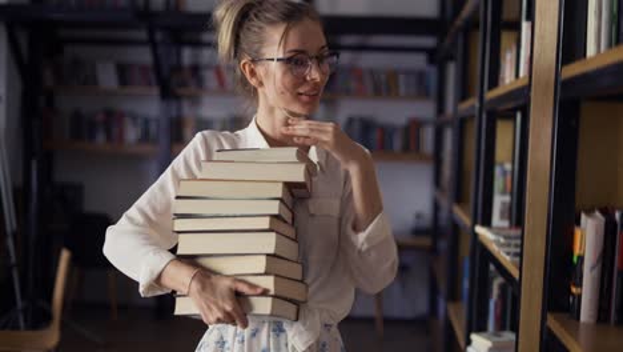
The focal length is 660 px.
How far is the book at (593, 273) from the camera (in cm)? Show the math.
Edges: (593, 211), (590, 323)
Actual size ≈ 22.1 cm
Size in the image = sqrt((593 - 590)^2 + (323 - 211)^2) = 112 px
Depth = focal length * actual size / size in the image = 660 * 22.1 / 112 = 130.2 cm
